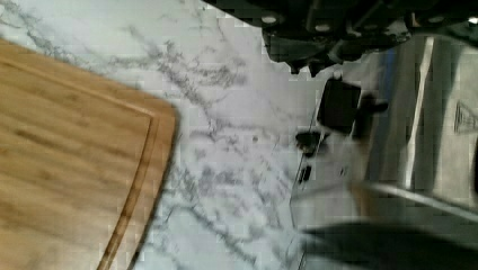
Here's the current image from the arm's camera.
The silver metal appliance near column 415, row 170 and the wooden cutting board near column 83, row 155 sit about 11.6 inches from each other.
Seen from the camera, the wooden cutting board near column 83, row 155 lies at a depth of 13.6 inches.
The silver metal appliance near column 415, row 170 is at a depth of 8.3 inches.
